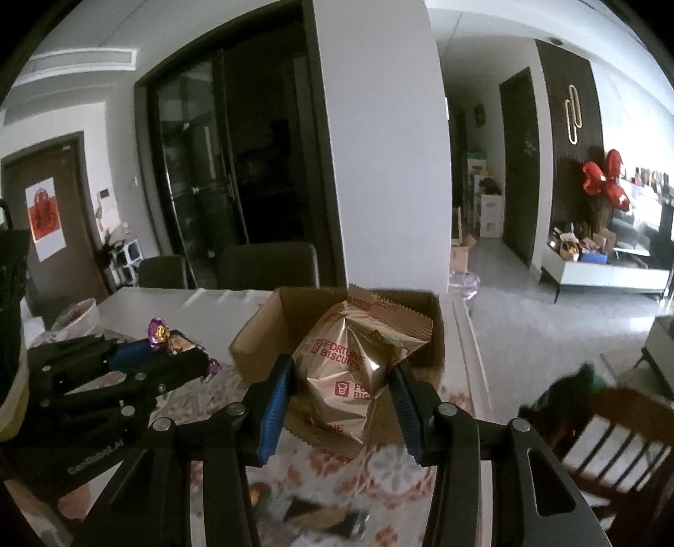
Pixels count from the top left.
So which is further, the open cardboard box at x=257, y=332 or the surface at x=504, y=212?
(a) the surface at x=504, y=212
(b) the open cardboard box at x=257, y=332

a

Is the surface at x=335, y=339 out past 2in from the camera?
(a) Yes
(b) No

a

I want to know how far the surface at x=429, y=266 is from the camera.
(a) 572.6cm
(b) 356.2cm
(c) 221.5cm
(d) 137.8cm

d

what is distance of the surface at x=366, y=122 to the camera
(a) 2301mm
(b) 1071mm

b

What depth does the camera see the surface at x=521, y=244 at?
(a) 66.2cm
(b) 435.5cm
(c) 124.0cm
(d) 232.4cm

d

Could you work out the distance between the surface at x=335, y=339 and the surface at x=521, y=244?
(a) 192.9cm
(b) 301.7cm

b

